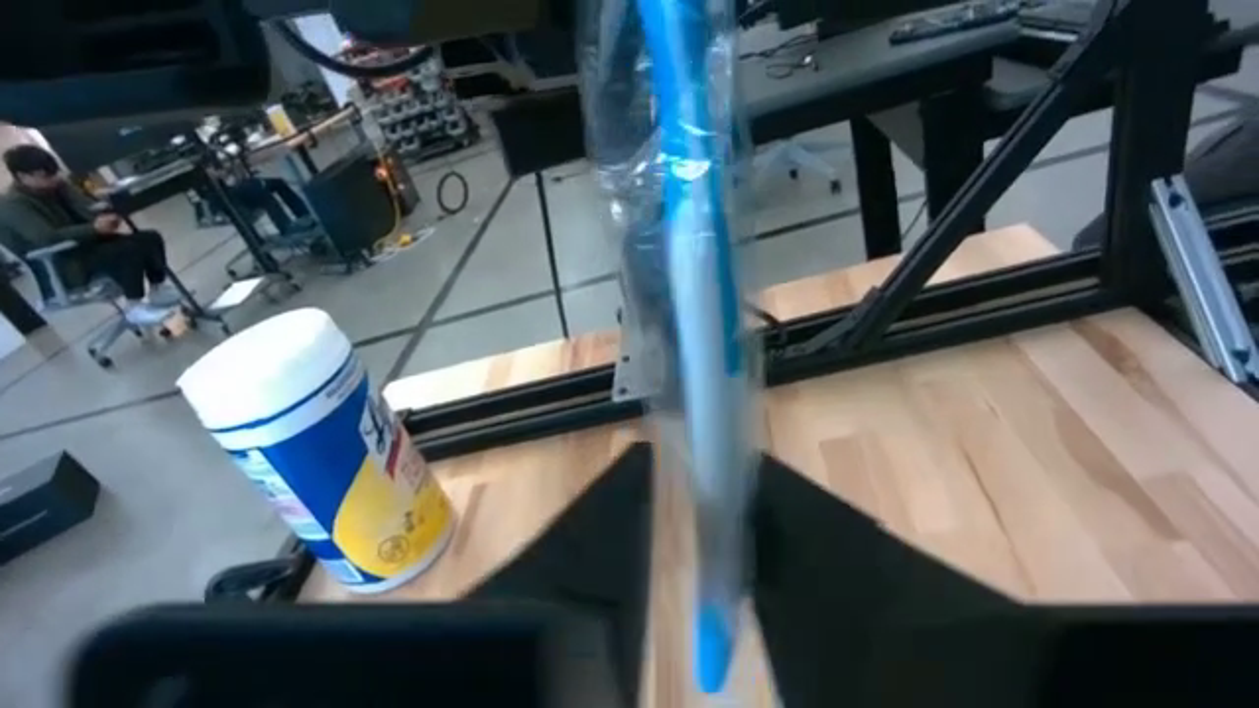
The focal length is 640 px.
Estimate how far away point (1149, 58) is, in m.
0.46
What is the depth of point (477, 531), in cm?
55.7
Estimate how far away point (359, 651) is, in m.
0.04
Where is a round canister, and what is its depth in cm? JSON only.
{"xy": [325, 451], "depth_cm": 44.7}
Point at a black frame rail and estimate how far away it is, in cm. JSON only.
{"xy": [945, 295], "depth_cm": 63.5}
